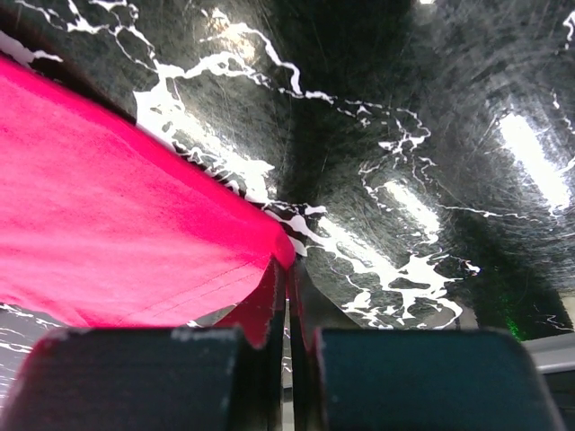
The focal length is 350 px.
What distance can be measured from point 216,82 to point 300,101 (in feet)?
0.072

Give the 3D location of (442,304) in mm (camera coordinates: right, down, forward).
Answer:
(72, 41, 166)

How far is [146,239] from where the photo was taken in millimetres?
141

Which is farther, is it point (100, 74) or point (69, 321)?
point (69, 321)

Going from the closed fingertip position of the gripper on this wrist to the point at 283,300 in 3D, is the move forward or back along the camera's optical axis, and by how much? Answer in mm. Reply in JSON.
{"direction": "back", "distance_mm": 47}

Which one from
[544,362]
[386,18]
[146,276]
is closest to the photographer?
[386,18]

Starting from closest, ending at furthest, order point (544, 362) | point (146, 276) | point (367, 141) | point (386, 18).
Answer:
1. point (386, 18)
2. point (367, 141)
3. point (146, 276)
4. point (544, 362)

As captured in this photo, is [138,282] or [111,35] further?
[138,282]

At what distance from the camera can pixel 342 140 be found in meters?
0.099

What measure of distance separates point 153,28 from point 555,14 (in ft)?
0.279

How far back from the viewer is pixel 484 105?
0.086 m

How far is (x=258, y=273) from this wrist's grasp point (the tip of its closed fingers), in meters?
0.014

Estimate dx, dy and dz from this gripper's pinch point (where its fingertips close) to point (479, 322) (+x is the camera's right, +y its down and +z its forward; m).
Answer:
(0.097, 0.033, 0.028)

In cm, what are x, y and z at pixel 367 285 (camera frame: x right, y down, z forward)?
(3.5, 3.0, 15.9)

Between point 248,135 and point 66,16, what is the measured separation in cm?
5.0

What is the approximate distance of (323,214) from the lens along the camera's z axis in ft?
0.407

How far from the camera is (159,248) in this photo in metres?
0.146

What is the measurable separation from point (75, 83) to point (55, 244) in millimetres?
87

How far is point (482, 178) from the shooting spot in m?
0.104

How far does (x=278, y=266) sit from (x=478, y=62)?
0.089 metres

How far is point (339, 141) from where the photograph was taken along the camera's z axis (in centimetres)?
9.9

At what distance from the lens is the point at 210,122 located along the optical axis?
9.8cm

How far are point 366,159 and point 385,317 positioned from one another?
10.8 cm

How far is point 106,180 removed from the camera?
0.116 meters

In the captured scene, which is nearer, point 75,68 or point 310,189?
point 75,68

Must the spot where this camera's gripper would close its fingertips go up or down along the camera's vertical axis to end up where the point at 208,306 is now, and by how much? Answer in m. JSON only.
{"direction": "down", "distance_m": 0.027}

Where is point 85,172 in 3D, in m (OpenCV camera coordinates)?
(-0.067, -0.015, 0.113)
